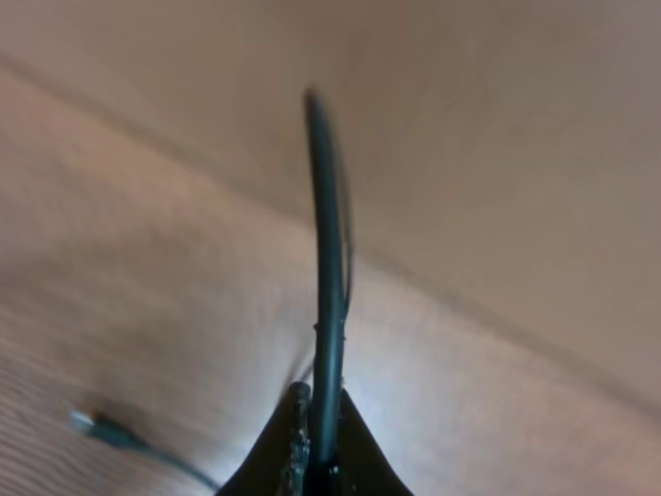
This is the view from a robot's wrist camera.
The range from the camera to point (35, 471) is 26.6 cm.
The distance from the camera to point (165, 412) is 29.5 cm.
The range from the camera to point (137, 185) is 33.9 cm.
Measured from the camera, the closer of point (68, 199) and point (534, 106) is point (68, 199).
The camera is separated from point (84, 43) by 35.8 cm.
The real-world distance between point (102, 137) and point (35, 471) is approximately 23.6 cm.
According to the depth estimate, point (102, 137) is 34.4 cm from the camera.
